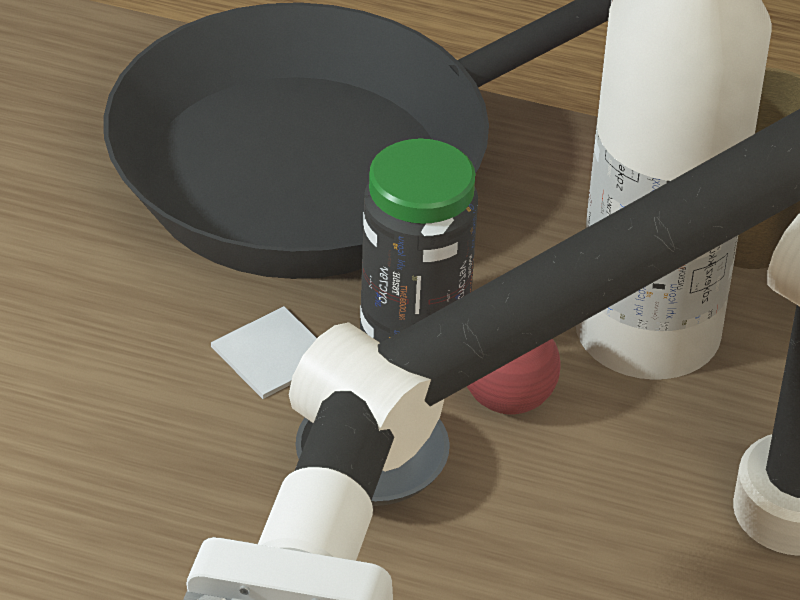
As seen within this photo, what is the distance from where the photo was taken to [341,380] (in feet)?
4.309

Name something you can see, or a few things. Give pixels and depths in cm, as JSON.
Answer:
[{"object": "tile", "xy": [266, 351], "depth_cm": 158.4}, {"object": "pan", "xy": [297, 123], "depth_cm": 173.5}]

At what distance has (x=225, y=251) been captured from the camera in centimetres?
160.9

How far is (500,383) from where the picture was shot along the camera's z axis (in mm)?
1522

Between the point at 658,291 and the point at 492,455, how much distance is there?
0.437 feet

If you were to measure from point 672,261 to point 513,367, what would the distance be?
22.2cm

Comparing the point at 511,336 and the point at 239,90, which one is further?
the point at 239,90

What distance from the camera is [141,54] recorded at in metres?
1.716

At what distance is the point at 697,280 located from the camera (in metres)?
1.533

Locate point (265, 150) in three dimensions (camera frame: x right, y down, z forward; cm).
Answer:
(-8.6, -9.5, 171.5)

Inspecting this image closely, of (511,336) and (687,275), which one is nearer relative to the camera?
(511,336)

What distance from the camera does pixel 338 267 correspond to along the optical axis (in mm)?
1625

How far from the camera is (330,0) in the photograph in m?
2.857

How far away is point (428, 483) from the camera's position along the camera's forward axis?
4.875 feet

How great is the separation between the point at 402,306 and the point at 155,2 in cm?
136.8

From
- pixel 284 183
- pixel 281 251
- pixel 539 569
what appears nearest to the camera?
pixel 539 569

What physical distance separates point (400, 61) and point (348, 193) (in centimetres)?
11.2

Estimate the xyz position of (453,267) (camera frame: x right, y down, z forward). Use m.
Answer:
(0.030, -0.018, 1.526)
